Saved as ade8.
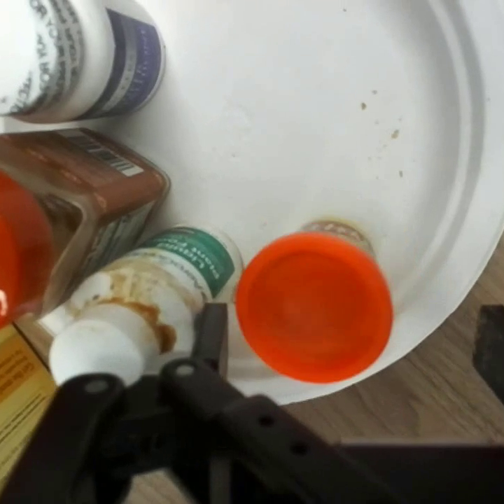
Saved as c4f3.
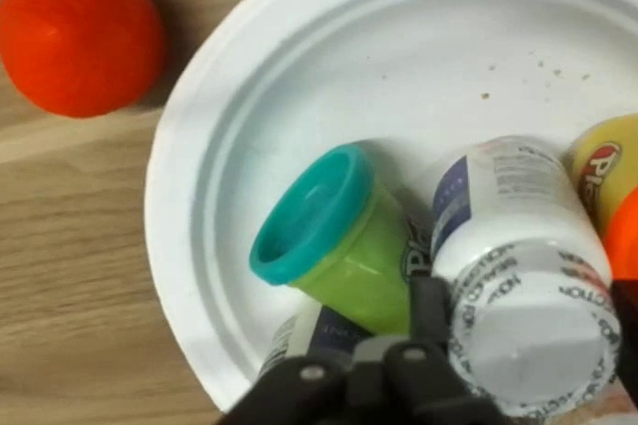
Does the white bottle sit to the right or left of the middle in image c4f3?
right
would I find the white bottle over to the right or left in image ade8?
left
